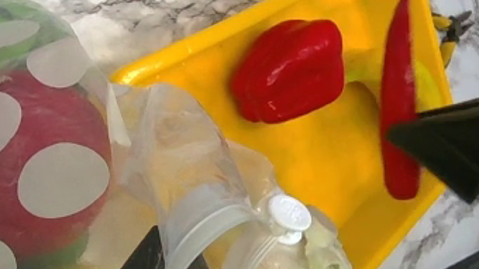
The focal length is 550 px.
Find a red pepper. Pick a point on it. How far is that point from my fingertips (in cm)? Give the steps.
Where the fingertips would meet: pixel (170, 248), depth ≈ 14.9 cm
Red pepper: pixel (289, 76), depth ≈ 41.3 cm
Forward = object depth - fingertip depth = 41.3 - 14.9 = 26.4 cm
Right of the fingertips ≈ 7.8 cm
Down from the fingertips ≈ -9.5 cm
Distance = sqrt(forward^2 + right^2 + down^2) = sqrt(26.4^2 + 7.8^2 + (-9.5)^2) = 29.1 cm
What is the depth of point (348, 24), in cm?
55.0
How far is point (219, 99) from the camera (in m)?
0.439
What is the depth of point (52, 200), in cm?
17.5
